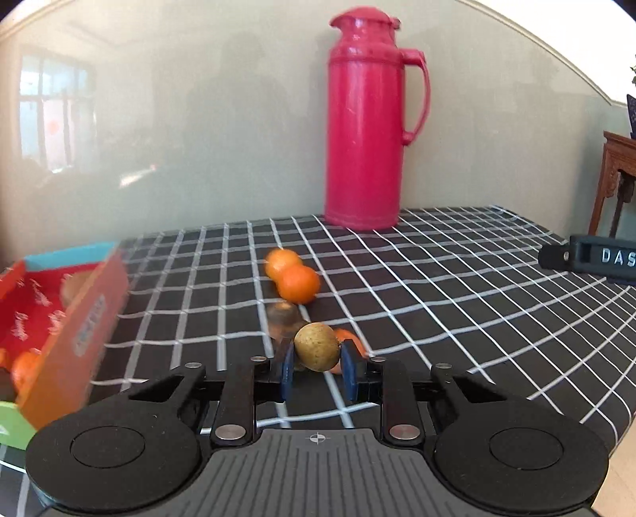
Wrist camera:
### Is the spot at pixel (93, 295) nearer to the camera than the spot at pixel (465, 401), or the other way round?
spot at pixel (465, 401)

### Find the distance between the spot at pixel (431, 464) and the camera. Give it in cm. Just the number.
4.9

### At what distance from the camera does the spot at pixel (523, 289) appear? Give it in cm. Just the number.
30.2

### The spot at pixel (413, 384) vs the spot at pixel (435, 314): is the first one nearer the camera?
yep

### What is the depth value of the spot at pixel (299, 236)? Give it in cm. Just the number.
43.7

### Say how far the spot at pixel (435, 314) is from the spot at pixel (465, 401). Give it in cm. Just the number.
21.0

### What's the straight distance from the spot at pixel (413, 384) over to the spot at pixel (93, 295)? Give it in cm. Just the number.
25.1

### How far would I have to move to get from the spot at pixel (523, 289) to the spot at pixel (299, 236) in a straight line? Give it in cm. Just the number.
32.1

